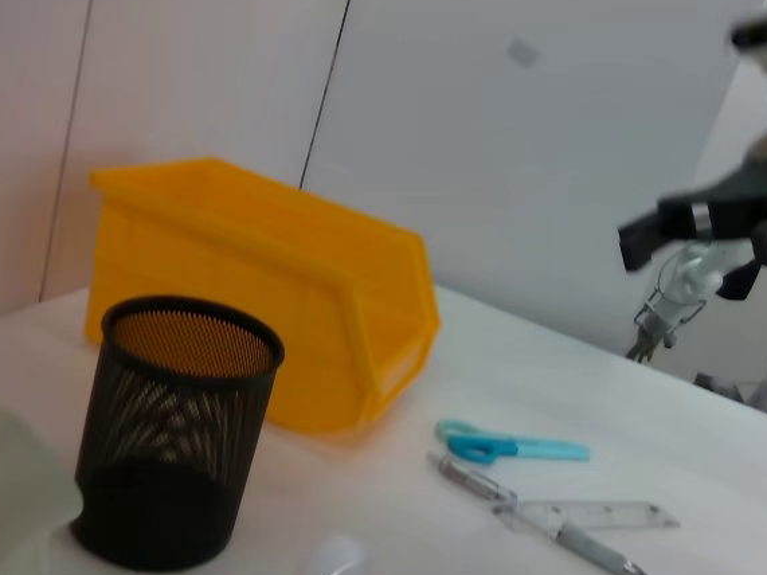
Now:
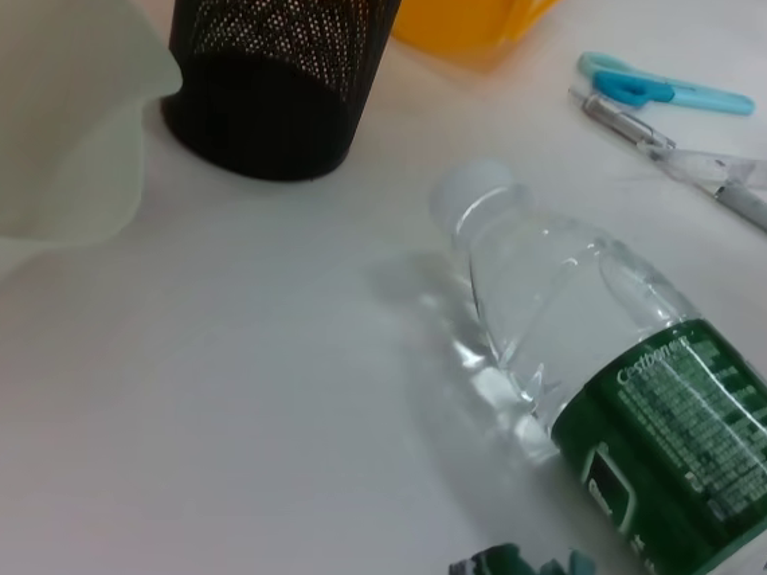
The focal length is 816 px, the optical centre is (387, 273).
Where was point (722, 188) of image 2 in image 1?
[559, 533]
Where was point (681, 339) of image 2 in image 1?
out of view
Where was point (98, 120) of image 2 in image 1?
[14, 543]
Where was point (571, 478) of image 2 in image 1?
out of view
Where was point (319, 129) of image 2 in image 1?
[202, 522]
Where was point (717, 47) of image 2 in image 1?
[556, 401]
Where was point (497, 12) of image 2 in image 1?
[355, 402]
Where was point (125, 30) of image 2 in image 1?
[42, 464]
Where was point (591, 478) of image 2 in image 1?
out of view
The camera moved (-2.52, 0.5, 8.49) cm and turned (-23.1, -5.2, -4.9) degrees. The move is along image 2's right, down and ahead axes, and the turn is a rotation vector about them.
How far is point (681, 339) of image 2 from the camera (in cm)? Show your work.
Same point in image 1: out of view, so can't triangulate
Depth ≈ 23.0 cm
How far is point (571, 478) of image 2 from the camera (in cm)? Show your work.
Same point in image 1: out of view, so can't triangulate
Depth ≈ 25.9 cm
